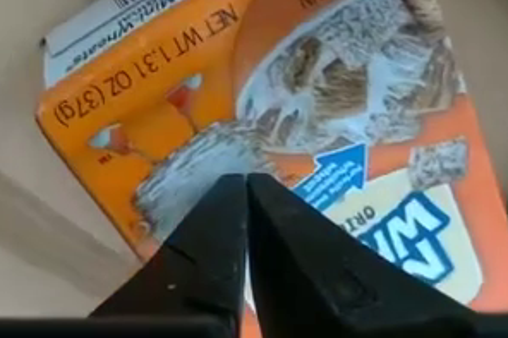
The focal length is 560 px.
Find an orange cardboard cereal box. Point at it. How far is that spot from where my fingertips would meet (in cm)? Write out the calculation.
Where the fingertips would meet: pixel (252, 205), depth ≈ 10.9 cm
Orange cardboard cereal box: pixel (260, 60), depth ≈ 9.6 cm
Ahead = object depth - fingertip depth = 9.6 - 10.9 = -1.3 cm
Right of the fingertips ≈ 0.0 cm
Down from the fingertips ≈ -2.7 cm
Straight-line distance = sqrt(ahead^2 + right^2 + down^2) = sqrt((-1.3)^2 + 0.0^2 + (-2.7)^2) = 3.0 cm
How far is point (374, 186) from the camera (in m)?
0.11
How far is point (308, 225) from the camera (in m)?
0.08
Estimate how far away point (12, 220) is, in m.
0.14
